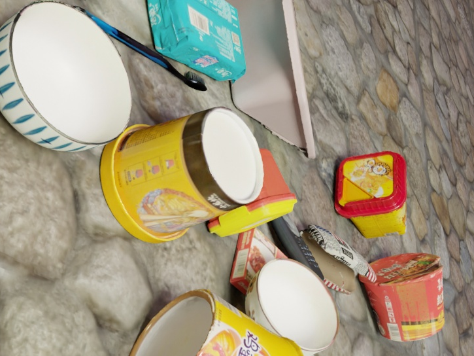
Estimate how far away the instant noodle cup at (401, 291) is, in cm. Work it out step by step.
Edges: (401, 254), (401, 341)
True span ≈ 14.3 cm
Span in the image = 341 - 254 = 87 px
Focal length ≈ 600 px
Depth = focal length * true span / span in the image = 600 * 14.3 / 87 = 98.6 cm
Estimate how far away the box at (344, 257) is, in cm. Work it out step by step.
Edges: (305, 228), (352, 291)
True span ≈ 11.3 cm
Span in the image = sqrt((352 - 305)^2 + (291 - 228)^2) = 79 px
Depth = focal length * true span / span in the image = 600 * 11.3 / 79 = 85.8 cm
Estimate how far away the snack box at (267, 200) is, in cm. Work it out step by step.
Edges: (269, 151), (211, 232)
True span ≈ 11.3 cm
Span in the image = sqrt((269 - 211)^2 + (232 - 151)^2) = 100 px
Depth = focal length * true span / span in the image = 600 * 11.3 / 100 = 67.8 cm
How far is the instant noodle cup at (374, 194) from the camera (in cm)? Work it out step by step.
Edges: (369, 153), (369, 238)
True span ≈ 14.1 cm
Span in the image = 238 - 153 = 85 px
Depth = focal length * true span / span in the image = 600 * 14.1 / 85 = 99.5 cm
